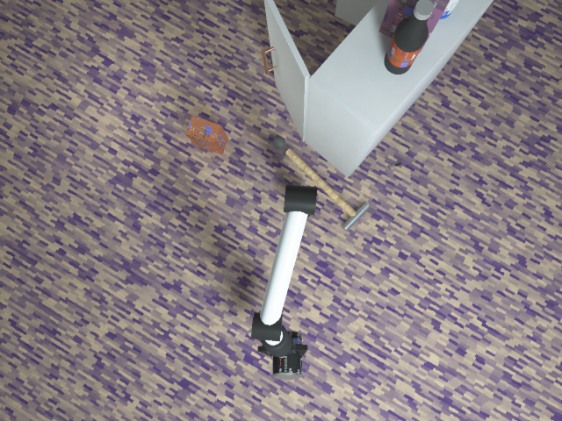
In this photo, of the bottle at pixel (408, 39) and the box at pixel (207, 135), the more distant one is the box.
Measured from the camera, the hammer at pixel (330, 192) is 1.6 m away.
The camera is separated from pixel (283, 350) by 1.1 m.
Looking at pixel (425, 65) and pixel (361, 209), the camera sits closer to pixel (425, 65).
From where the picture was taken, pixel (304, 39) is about 1.7 m away.
